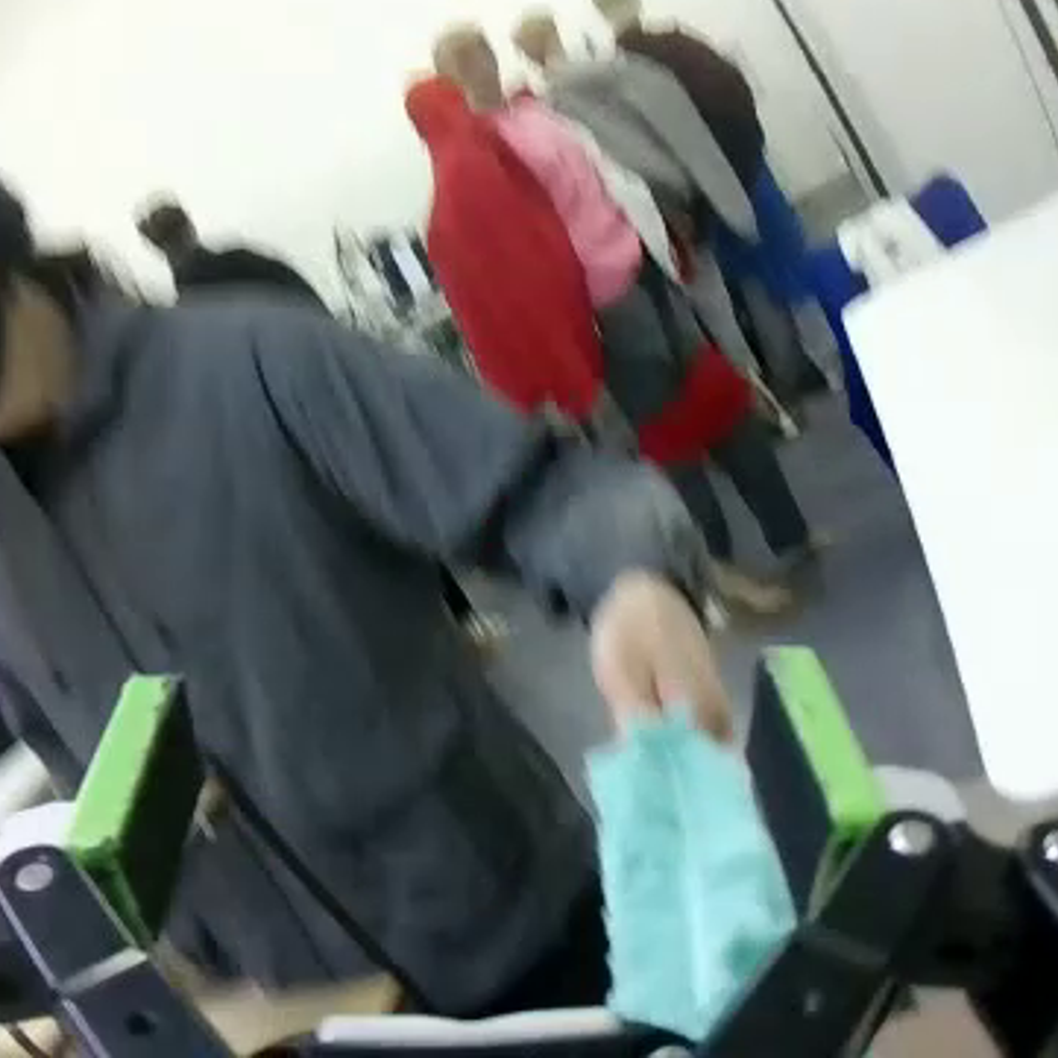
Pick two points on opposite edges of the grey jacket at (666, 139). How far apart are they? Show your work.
Real size: about 72.5 cm
Opposite edges: (580, 63), (751, 215)
Apparent size = sqrt((751 - 580)^2 + (215 - 63)^2) = 229 px
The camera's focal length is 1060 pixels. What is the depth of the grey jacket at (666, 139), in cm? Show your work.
Depth = focal length * real size / apparent size = 1060 * 72.5 / 229 = 335.6 cm
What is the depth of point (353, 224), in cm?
554.2
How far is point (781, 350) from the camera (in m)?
3.479
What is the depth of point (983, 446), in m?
1.021
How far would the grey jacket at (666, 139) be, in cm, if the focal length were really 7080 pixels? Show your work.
Depth = focal length * real size / apparent size = 7080 * 72.5 / 229 = 2241.5 cm
